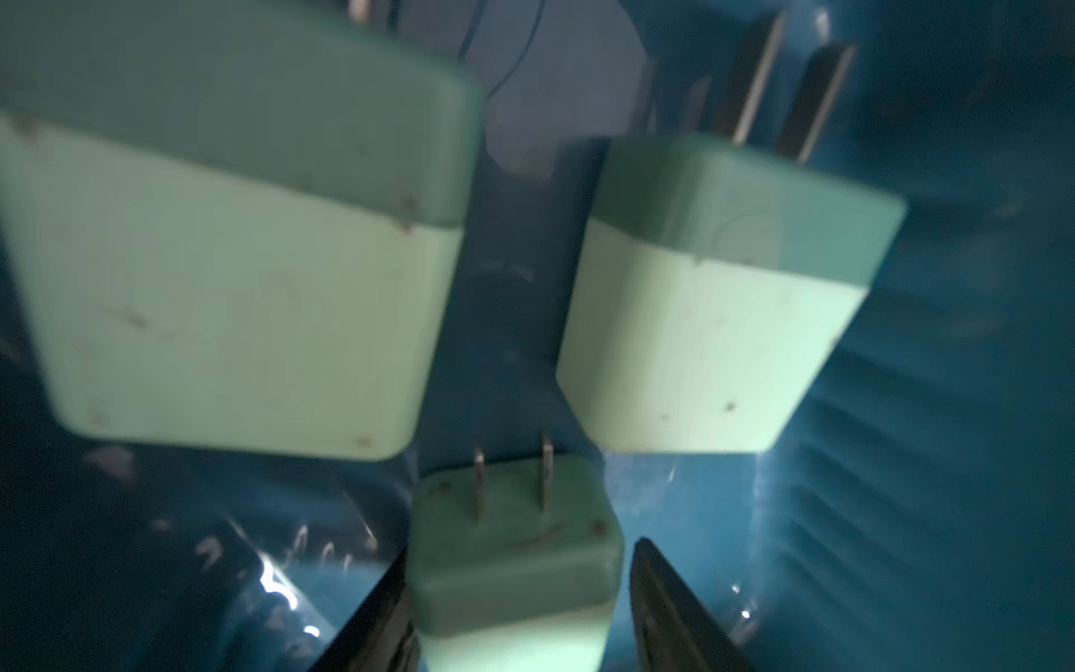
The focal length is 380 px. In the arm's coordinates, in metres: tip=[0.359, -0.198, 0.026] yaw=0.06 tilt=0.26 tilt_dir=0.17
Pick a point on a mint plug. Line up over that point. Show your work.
Mint plug: at (513, 576)
Spot straight below the gripper: (529, 554)
Offset right in the picture: about -0.008 m
Offset up in the picture: about 0.020 m (measured in the arm's xy plane; from this camera angle, the point appears below the landing spot)
Picture right, in the arm's axes = (cos(yaw), sin(yaw)) = (cos(0.06), sin(0.06)) = (0.998, 0.060)
Picture up, in the arm's axes = (-sin(yaw), cos(yaw)) = (-0.060, 0.998)
Move = offset right * picture right + offset up * picture up = -0.008 * (0.998, 0.060) + 0.020 * (-0.060, 0.998) = (-0.009, 0.019) m
Goal = tip + move = (0.359, -0.198) + (-0.009, 0.019) = (0.350, -0.179) m
Length of the move = sqrt((-0.009)^2 + 0.019^2) = 0.021 m
Lined up to begin with (within 0.02 m)? 0.021 >= 0.02, so no
